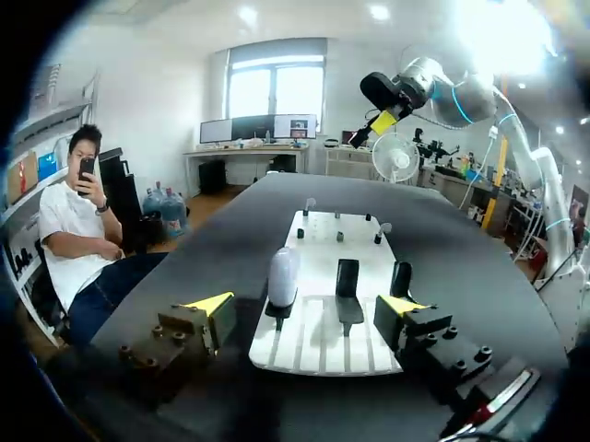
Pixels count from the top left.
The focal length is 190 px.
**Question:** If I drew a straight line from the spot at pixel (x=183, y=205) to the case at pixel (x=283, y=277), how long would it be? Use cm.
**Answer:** 192.8 centimetres.

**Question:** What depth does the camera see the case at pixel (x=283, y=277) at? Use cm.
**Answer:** 14.5 centimetres.

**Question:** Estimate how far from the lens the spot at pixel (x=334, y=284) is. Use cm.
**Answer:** 20.4 centimetres.

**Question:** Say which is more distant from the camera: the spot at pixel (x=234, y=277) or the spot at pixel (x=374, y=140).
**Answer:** The spot at pixel (x=374, y=140).

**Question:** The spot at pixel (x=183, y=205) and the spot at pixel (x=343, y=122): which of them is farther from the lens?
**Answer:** The spot at pixel (x=343, y=122).

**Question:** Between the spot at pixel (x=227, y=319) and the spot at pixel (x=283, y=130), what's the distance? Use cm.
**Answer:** 260.0 centimetres.

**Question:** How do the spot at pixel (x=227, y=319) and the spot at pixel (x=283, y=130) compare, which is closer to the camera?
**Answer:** The spot at pixel (x=227, y=319).

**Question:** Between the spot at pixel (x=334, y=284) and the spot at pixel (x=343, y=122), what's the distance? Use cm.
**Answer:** 277.0 centimetres.

